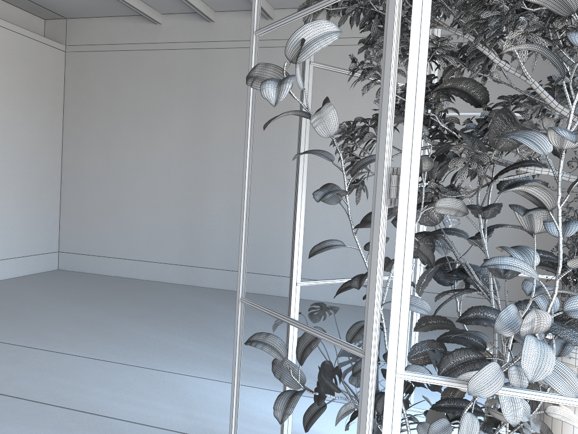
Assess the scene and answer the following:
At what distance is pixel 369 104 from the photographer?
23.6 feet

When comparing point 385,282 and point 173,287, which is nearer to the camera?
point 385,282

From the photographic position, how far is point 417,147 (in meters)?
1.37

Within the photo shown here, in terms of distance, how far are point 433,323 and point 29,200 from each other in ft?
24.1

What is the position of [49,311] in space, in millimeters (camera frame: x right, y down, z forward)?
(-2894, 1138, 6061)

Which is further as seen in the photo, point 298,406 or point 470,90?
point 298,406

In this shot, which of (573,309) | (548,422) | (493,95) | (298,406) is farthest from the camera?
(493,95)

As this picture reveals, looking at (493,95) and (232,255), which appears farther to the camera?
(232,255)

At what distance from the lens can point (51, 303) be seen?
6.42 m

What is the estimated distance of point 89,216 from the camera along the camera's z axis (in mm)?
8578

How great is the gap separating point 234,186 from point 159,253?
1.72 metres

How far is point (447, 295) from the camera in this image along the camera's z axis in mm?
6971

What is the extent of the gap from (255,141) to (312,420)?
241 inches

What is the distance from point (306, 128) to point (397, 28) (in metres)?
1.12

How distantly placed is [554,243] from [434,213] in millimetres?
5138

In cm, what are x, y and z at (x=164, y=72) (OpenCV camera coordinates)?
(-201, -234, 808)

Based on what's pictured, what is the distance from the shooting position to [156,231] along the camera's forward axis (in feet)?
27.0

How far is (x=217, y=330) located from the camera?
5.65 metres

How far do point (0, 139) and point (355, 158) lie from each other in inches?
269

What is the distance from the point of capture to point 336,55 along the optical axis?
7.29 m

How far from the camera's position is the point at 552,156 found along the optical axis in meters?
6.54

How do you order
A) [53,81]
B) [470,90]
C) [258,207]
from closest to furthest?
[470,90] < [258,207] < [53,81]

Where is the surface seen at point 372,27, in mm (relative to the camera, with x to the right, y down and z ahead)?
(379, -857, 2265)
